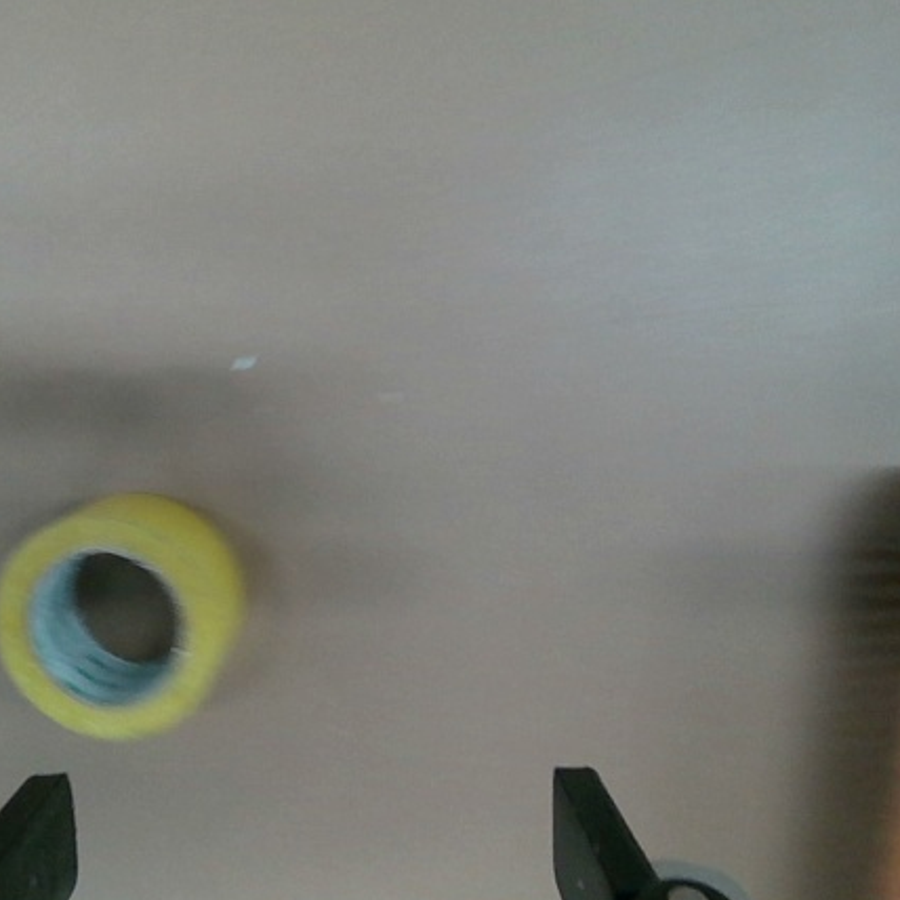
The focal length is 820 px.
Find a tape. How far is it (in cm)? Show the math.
Pixel: (91, 690)
Edge pixels: (11, 675), (237, 562)
Apparent size = sqrt((237 - 11)^2 + (675 - 562)^2) = 253 px
Real size: about 11.2 cm
Distance from the camera = focal length * real size / apparent size = 820 * 11.2 / 253 = 36.3 cm
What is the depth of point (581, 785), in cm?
14.0
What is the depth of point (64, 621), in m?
0.386
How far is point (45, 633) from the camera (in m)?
0.369
